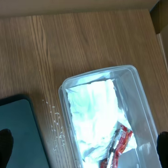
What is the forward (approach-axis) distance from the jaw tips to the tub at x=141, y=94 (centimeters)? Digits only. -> 24.7
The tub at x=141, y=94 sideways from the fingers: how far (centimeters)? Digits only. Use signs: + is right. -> 13.4
